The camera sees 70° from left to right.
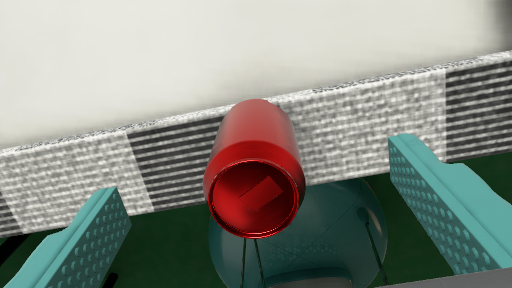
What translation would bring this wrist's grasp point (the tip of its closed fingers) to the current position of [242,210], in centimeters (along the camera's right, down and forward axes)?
(-0.7, 2.5, 7.3)

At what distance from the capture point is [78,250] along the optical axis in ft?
0.387

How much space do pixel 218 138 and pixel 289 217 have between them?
7.4 centimetres

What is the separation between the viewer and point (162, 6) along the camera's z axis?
29.0cm

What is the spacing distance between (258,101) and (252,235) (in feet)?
0.373

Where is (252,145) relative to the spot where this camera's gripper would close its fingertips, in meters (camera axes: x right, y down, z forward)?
(-0.001, -0.015, 0.066)

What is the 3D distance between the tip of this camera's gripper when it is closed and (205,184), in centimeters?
8.2

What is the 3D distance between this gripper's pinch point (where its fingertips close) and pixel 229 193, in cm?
7.1

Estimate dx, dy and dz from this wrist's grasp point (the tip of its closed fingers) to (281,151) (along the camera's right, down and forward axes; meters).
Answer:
(0.017, -0.012, 0.069)

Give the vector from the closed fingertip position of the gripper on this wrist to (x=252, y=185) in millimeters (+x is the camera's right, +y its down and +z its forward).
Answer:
(-1, 8, 66)

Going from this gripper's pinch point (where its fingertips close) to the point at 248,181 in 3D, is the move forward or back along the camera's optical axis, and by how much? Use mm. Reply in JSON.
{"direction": "forward", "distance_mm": 65}

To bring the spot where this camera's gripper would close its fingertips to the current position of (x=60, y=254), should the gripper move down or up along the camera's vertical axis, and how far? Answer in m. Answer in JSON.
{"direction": "down", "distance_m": 0.018}

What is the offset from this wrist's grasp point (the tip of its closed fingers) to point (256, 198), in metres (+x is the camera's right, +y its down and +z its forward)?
(0.002, 0.017, 0.068)

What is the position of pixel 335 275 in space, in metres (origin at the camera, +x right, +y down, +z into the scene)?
(0.228, 0.377, 1.052)

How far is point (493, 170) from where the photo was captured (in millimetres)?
1168

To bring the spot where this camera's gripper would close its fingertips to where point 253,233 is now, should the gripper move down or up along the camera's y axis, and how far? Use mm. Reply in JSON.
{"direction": "down", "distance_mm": 40}

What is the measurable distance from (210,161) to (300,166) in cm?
5.6

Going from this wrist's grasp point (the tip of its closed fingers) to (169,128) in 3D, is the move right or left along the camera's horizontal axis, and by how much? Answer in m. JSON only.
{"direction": "left", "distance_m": 0.072}

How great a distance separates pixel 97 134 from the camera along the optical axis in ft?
1.041

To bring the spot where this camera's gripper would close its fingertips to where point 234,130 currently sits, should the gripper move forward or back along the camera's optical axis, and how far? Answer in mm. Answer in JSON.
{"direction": "forward", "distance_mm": 93}
